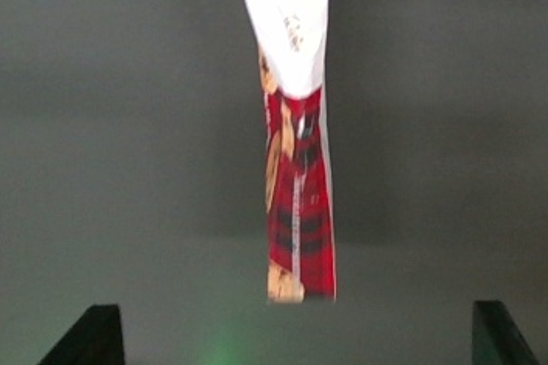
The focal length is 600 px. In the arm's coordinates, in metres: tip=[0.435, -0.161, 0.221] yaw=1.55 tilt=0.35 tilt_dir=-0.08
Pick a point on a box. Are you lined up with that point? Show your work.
Box: at (296, 76)
Where the gripper would land: (313, 91)
Error right in the image ≈ -0.007 m
Error up in the image ≈ 0.008 m
Image right, in the arm's axes = (cos(yaw), sin(yaw)) = (cos(1.55), sin(1.55)) = (0.021, 1.000)
Image up, in the arm's axes = (-sin(yaw), cos(yaw)) = (-1.000, 0.021)
Move = error right × image right + error up × image up = -0.007 × (0.021, 1.000) + 0.008 × (-1.000, 0.021) = (-0.008, -0.007) m
Goal = tip + move = (0.435, -0.161) + (-0.008, -0.007) = (0.427, -0.168) m
Length of the move = √((-0.008)² + (-0.007)²) = 0.011 m
Lined up (within 0.02 m)? 0.011 < 0.02, so yes
